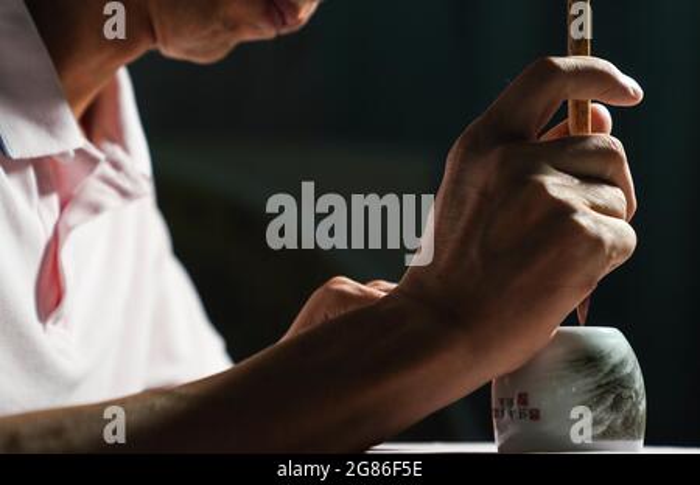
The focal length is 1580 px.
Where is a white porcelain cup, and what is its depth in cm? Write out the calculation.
Location: (573, 397)
Opposite edges: (493, 422), (641, 375)
Apparent size = sqrt((641 - 493)**2 + (422 - 375)**2) = 155 px
Physical size ~ 7.0 cm
Distance = focal length * physical size / apparent size = 1580 * 7.0 / 155 = 71.4 cm
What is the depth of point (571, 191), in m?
0.69
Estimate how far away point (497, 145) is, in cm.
70.2
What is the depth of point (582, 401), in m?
0.71
